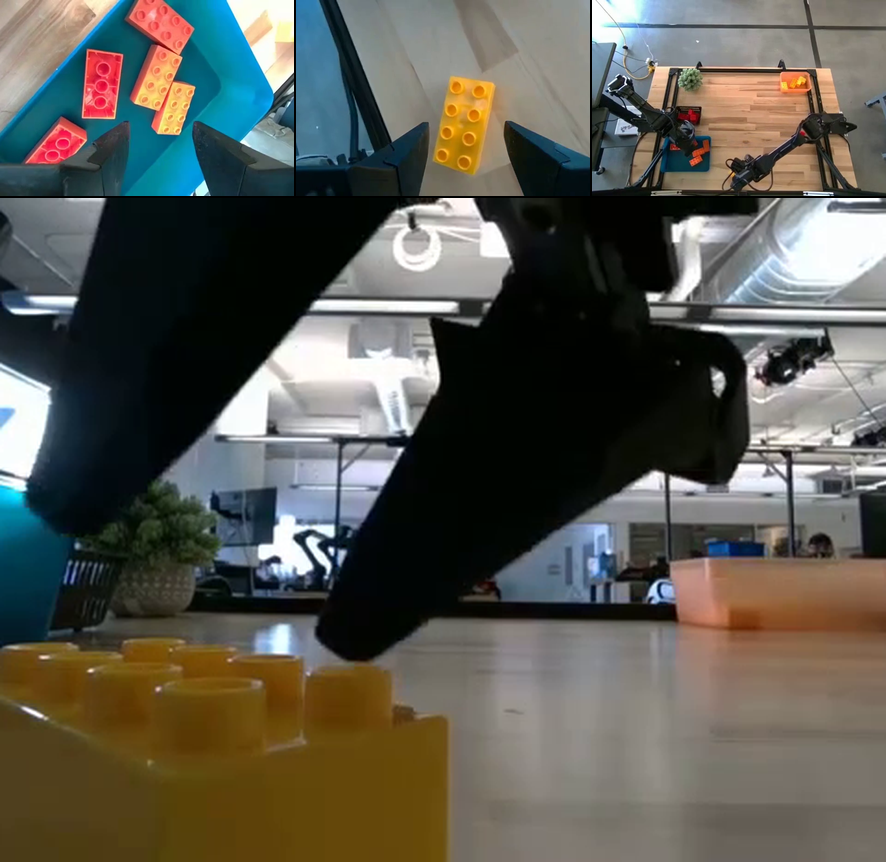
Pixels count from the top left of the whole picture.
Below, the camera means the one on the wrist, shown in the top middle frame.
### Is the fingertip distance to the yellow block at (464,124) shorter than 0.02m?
yes

